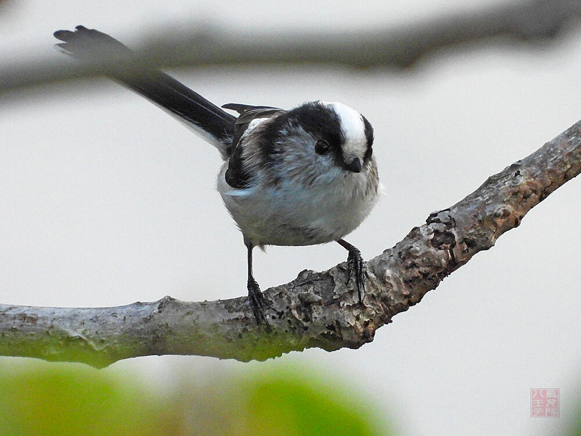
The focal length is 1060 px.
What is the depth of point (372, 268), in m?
0.270
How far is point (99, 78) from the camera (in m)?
0.141
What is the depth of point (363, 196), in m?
0.294
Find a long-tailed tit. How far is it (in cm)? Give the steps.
Position in the image: (268, 160)
Endpoints: (59, 30), (359, 223)
Size in the image = sqrt((359 - 59)**2 + (223 - 30)**2) = 357 px
True size ~ 10.0 cm
Distance from the camera = focal length * true size / size in the image = 1060 * 10.0 / 357 = 29.7 cm
